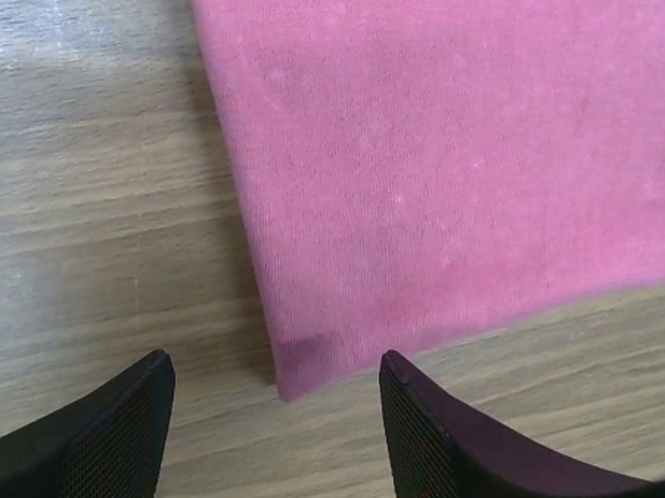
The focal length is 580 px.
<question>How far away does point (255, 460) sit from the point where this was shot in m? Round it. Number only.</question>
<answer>0.18</answer>
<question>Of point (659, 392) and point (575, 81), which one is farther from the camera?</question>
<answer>point (659, 392)</answer>
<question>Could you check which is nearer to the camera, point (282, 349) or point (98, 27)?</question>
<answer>point (98, 27)</answer>
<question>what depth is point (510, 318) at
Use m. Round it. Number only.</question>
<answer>0.20</answer>
